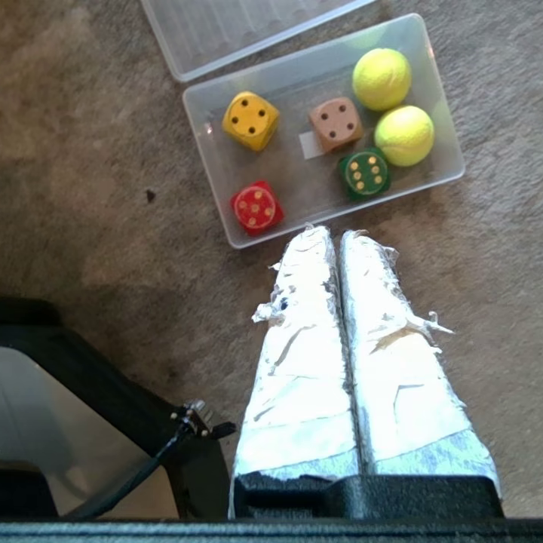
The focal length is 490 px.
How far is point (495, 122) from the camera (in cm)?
59.2
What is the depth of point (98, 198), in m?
0.60
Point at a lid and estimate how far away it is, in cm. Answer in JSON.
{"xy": [210, 32], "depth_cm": 58.2}
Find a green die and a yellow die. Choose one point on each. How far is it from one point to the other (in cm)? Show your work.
Green die: pixel (363, 168), depth ≈ 54.4 cm
Yellow die: pixel (250, 121), depth ≈ 53.9 cm
Gap in the image plane ≈ 13.8 cm
Depth gap = 54.4 - 53.9 = 0.5 cm
Distance = sqrt(gap in the image plane^2 + depth gap^2) = sqrt(13.8^2 + 0.5^2) = 13.8 cm
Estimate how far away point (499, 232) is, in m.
0.60
